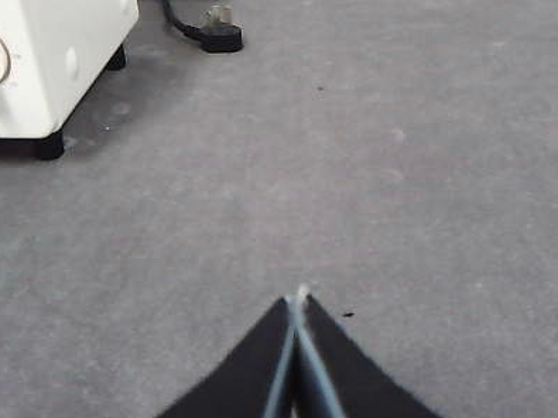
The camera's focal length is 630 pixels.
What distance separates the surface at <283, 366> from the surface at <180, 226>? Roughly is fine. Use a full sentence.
A straight line from the surface at <283, 366> to the surface at <180, 226> would be 0.25m long.
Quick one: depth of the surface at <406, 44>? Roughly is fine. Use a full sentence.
The surface at <406, 44> has a depth from the camera of 0.56m.
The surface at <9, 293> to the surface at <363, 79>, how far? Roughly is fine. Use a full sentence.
The surface at <9, 293> and the surface at <363, 79> sit about 0.31m from each other.
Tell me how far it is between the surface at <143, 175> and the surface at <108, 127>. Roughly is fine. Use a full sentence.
The Euclidean distance from the surface at <143, 175> to the surface at <108, 127> measures 0.07m.
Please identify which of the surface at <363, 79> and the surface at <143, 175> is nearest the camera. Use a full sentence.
Measured from the camera, the closer of the surface at <363, 79> and the surface at <143, 175> is the surface at <143, 175>.
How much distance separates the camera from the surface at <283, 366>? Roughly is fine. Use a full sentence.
Looking through the camera, the surface at <283, 366> is about 0.10m away.
